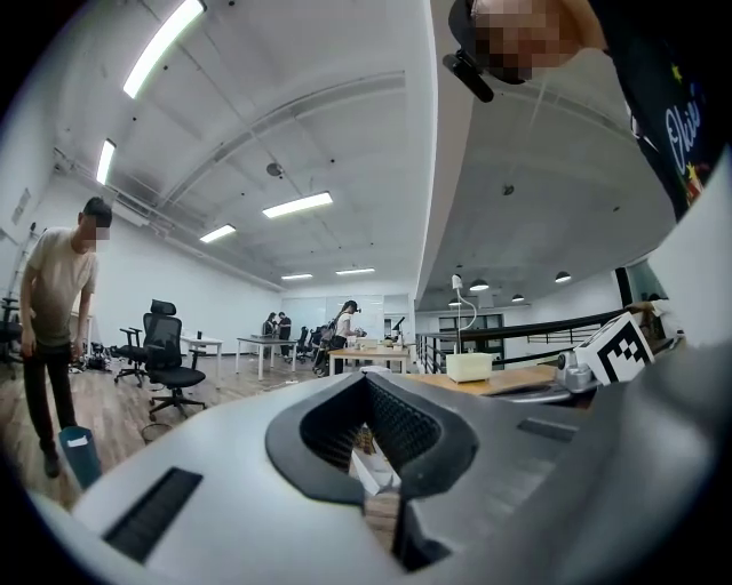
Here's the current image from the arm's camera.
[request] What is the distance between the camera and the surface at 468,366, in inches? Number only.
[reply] 27.3
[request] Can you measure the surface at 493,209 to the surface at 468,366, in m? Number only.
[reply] 3.818
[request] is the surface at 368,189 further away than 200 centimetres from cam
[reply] Yes
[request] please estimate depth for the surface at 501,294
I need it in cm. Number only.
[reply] 547.4
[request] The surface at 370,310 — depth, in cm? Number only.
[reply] 579.5
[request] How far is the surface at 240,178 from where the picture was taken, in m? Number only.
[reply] 2.499
